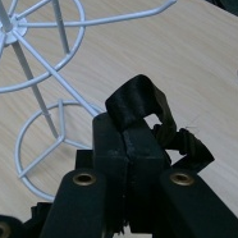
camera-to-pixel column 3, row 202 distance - 32.2 centimetres
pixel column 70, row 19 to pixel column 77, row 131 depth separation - 8.9 centimetres
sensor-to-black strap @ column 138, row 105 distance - 9.6 centimetres
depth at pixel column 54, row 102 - 38.1 centimetres
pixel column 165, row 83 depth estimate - 39.7 centimetres
